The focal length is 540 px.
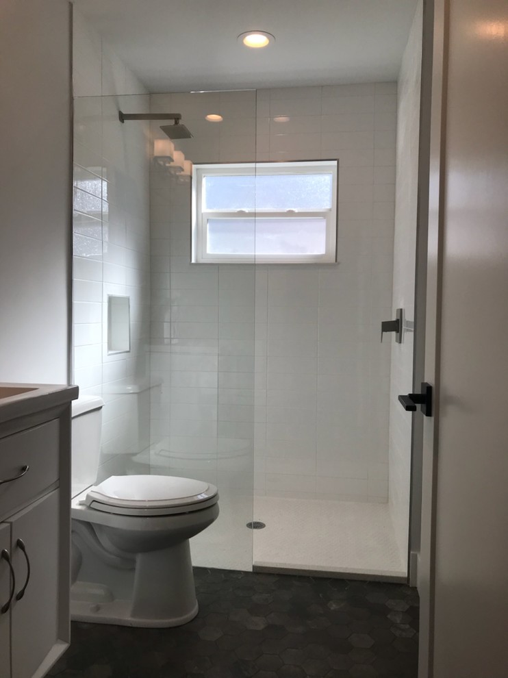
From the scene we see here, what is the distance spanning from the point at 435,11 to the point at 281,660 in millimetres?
1947

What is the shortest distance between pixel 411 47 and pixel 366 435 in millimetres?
2112

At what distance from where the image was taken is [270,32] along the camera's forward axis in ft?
8.38

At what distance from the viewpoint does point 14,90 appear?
6.06 feet

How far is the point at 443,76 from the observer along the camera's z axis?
3.85 ft

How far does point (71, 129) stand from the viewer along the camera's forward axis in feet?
7.54

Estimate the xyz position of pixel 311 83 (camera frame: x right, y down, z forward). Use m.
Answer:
(0.34, -1.51, 3.18)

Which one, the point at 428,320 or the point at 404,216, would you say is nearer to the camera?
the point at 428,320

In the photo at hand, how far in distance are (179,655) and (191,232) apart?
1.66m

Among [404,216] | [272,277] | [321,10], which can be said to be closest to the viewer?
[321,10]

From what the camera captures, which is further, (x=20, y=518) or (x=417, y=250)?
(x=417, y=250)

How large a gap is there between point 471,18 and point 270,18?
5.65 feet

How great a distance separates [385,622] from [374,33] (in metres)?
2.58

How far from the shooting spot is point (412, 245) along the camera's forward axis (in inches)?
97.8

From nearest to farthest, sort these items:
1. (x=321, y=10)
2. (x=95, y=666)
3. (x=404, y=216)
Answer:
(x=95, y=666), (x=321, y=10), (x=404, y=216)

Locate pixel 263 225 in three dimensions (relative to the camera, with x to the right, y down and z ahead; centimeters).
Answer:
(6, -73, 343)

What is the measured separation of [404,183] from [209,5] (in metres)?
1.27

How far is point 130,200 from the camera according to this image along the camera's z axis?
243 centimetres

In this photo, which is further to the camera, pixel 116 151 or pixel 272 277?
pixel 272 277

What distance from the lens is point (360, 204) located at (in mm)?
3234

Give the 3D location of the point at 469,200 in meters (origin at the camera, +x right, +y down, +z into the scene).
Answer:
(0.39, -0.25, 0.98)

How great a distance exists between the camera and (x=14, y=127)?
6.11ft

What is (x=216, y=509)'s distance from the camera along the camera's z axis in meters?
2.10
